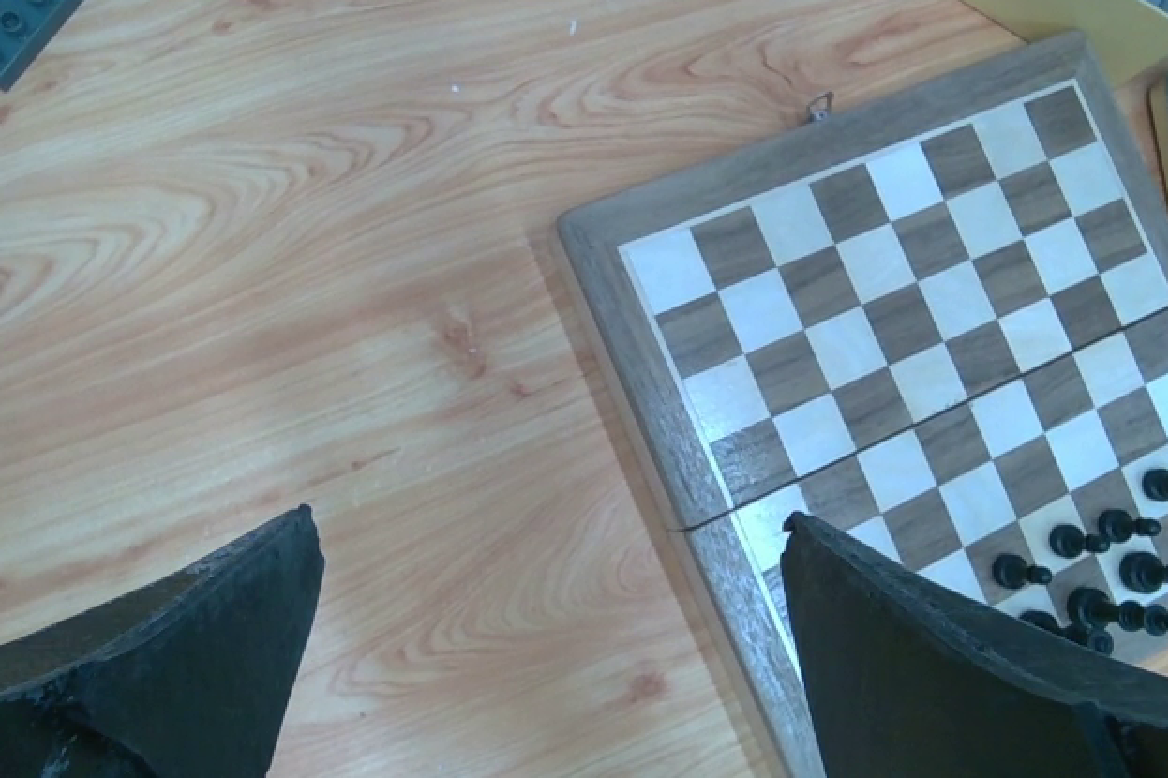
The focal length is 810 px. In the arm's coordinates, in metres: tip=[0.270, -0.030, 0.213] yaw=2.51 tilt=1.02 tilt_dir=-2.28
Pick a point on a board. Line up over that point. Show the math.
Board: pixel (874, 295)
Going straight down, the gripper lands at: (487, 531)
Offset right in the picture: about 0.169 m
Offset up in the picture: about 0.108 m
Picture right, in the arm's axes = (cos(yaw), sin(yaw)) = (cos(2.51), sin(2.51)) = (-0.807, 0.590)
Picture up, in the arm's axes = (-sin(yaw), cos(yaw)) = (-0.590, -0.807)
Move = offset right * picture right + offset up * picture up = 0.169 * (-0.807, 0.590) + 0.108 * (-0.590, -0.807) = (-0.200, 0.013) m
Goal = tip + move = (0.270, -0.030) + (-0.200, 0.013) = (0.070, -0.017) m
Distance to move = sqrt((-0.200)^2 + 0.013^2) = 0.200 m
Already lined up (within 0.02 m)? 0.200 >= 0.02, so no
